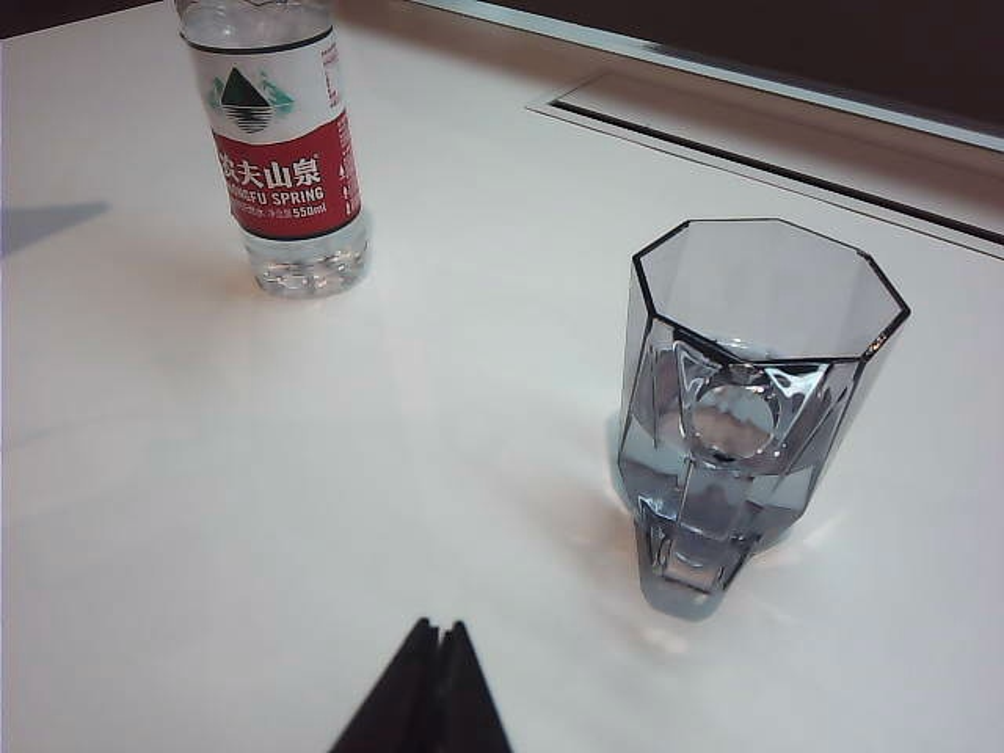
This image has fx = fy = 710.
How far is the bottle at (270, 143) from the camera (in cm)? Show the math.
Physical size ≈ 6.2 cm
Edges: (216, 154), (347, 129)
Apparent size = √((347 - 216)² + (154 - 129)²) = 133 px
Distance from the camera = focal length · physical size / apparent size = 710 · 6.2 / 133 = 33.1 cm
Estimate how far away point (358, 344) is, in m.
0.36
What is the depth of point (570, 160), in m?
0.51
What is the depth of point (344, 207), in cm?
36.6
